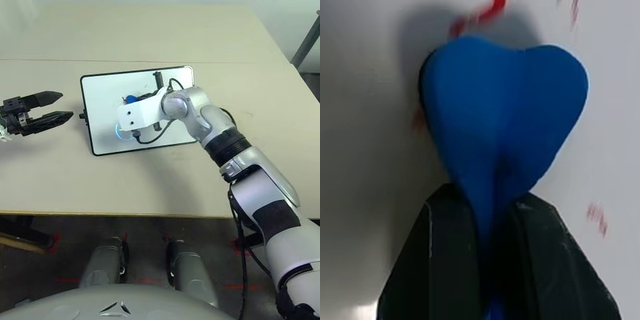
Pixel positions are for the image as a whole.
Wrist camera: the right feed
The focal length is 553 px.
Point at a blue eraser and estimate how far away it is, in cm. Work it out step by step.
Pixel: (503, 103)
Endpoints: (419, 85), (548, 164)
Apparent span = sqrt((548 - 419)**2 + (164 - 85)**2) = 151 px
True span ~ 3.3 cm
Distance = focal length * true span / apparent span = 553 * 3.3 / 151 = 12.1 cm
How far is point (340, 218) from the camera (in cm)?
12.6
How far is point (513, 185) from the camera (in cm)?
11.7
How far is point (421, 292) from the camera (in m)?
0.088
